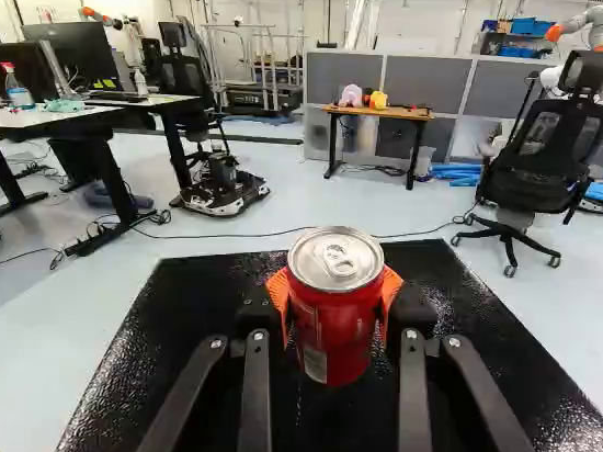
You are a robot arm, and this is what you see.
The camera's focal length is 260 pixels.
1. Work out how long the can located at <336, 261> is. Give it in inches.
That's around 4.5in.
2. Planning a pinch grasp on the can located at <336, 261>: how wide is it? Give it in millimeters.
I'd put it at 50mm.
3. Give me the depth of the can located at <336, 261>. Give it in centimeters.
Its depth is about 15.1cm.
